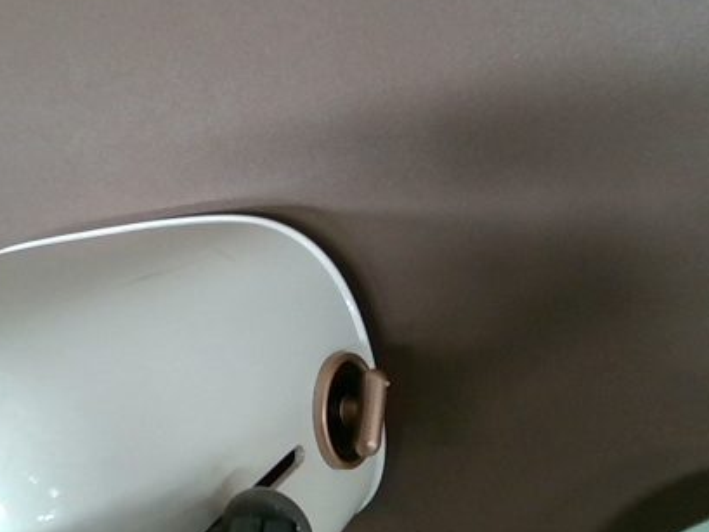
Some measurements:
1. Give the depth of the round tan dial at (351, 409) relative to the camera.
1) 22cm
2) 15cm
1)
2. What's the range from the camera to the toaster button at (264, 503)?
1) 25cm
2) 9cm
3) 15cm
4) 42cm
3)
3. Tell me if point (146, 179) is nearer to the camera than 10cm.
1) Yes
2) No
2)
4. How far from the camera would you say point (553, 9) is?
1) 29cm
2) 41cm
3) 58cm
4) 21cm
4)
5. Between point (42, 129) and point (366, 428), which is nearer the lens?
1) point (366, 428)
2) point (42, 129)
1)
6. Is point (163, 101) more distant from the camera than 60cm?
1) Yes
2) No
2)
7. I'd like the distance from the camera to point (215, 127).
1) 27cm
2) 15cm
1)
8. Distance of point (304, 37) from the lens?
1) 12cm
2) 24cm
2)
